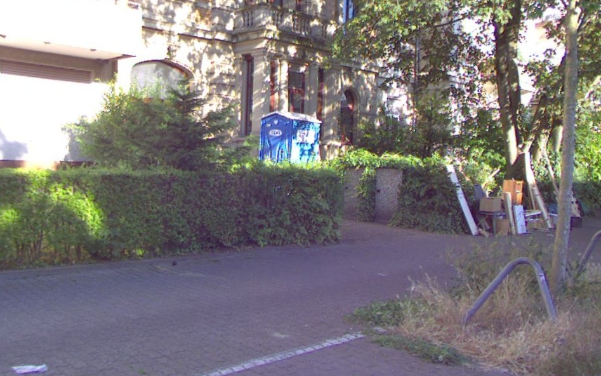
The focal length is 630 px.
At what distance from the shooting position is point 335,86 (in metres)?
20.6

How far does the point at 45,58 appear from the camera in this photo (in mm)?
14278

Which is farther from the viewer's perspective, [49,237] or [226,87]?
[226,87]

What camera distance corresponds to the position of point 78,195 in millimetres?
7093

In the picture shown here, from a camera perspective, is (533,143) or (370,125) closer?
(533,143)

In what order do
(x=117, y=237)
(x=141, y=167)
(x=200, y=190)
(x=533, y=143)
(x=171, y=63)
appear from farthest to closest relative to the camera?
(x=171, y=63)
(x=533, y=143)
(x=200, y=190)
(x=141, y=167)
(x=117, y=237)

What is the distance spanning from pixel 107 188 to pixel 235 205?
2261 millimetres

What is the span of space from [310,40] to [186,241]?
11.8 meters

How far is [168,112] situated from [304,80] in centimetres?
1166

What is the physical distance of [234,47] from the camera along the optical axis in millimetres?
18626

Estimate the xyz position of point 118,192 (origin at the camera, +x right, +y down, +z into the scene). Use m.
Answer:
(-2.20, 0.06, 7.42)

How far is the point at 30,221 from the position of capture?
265 inches

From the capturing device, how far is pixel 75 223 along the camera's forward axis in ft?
23.0

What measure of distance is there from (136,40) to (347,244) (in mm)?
7356

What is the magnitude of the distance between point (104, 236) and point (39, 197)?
94 cm

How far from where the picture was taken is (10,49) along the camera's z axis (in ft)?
44.5

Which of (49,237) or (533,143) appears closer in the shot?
(49,237)

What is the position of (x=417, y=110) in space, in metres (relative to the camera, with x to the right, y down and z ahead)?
(4.19, -2.75, 24.22)

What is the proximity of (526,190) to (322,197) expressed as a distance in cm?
784

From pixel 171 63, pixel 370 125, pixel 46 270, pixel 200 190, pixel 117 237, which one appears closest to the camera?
pixel 46 270

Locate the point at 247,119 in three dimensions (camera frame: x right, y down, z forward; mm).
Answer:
(-1575, -1973, 18833)

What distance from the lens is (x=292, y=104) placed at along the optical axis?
1966 cm

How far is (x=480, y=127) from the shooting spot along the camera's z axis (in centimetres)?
2139
